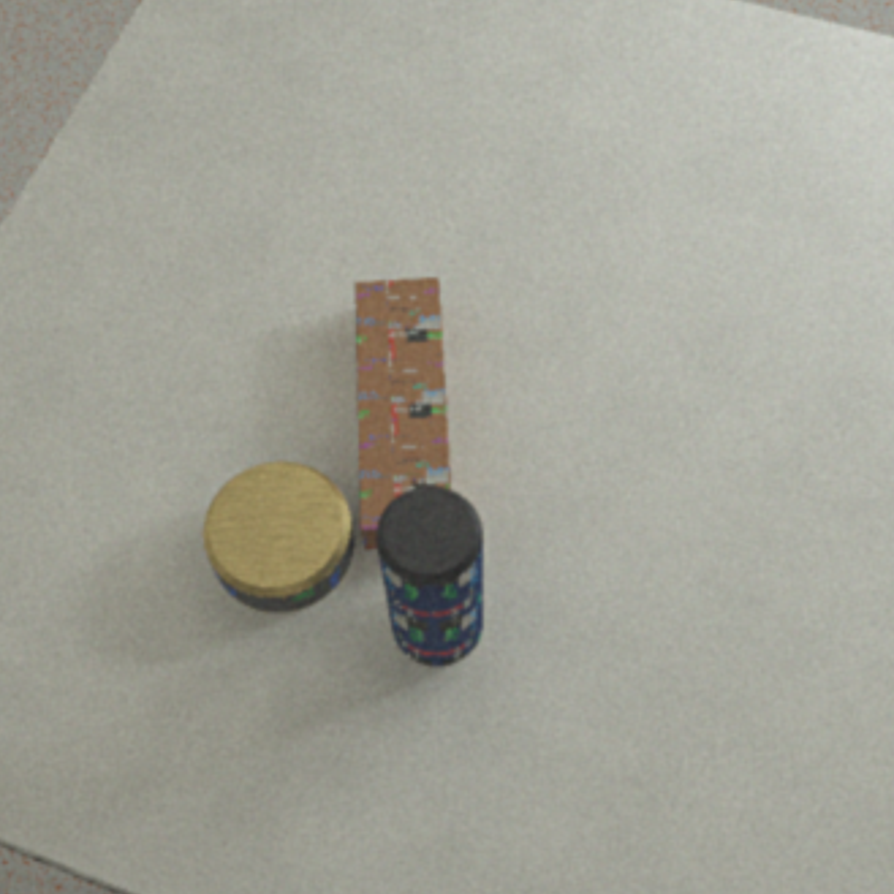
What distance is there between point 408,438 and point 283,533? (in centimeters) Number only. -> 9.4
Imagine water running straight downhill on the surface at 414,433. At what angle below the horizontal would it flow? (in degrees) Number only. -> 0
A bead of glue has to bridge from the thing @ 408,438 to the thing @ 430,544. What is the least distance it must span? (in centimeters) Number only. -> 2.2
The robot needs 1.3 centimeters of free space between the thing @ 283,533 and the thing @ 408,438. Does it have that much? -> no
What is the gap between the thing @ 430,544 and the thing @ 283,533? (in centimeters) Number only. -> 3.5
